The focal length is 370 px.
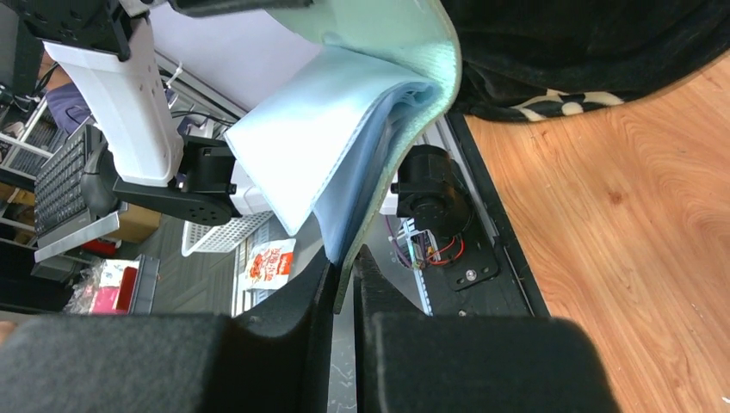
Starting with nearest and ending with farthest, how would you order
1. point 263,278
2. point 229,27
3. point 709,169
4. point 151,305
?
point 709,169, point 229,27, point 263,278, point 151,305

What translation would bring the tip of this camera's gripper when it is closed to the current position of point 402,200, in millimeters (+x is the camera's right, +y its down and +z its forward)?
(52, -24, 269)

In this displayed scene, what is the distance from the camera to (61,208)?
1.895ft

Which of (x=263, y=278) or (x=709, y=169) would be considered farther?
(x=263, y=278)

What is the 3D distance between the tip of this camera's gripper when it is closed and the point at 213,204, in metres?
0.307

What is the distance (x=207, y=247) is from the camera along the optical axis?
0.858 meters

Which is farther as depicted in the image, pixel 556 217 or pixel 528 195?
pixel 528 195

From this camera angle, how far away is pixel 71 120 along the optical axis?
103.8 centimetres

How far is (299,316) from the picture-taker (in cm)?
7.6

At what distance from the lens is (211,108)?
65.9 centimetres

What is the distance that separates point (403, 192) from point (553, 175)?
0.673 ft

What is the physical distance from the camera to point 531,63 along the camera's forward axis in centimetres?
43.5

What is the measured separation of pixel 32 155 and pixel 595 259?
15.006ft

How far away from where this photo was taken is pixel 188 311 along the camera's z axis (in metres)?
2.700

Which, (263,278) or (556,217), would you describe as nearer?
(556,217)

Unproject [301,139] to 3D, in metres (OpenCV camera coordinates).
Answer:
(-0.021, -0.023, 0.133)

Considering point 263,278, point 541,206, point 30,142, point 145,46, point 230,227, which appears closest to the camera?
point 145,46

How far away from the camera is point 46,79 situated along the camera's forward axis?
0.572 metres

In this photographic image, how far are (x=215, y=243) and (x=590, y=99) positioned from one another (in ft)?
2.539

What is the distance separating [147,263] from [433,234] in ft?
11.703

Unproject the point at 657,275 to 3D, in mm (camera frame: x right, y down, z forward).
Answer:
(288, 70, 357)

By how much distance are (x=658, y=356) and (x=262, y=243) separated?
70.4 centimetres

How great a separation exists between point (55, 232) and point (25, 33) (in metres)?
0.329

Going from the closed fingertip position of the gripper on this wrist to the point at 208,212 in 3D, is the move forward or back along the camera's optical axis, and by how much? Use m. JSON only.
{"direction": "forward", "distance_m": 0.274}

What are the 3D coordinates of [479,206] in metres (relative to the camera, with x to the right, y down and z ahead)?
(0.166, 0.004, 0.519)

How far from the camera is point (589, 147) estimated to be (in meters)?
0.451

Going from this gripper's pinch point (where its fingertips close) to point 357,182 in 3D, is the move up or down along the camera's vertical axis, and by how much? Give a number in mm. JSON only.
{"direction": "up", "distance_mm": 27}
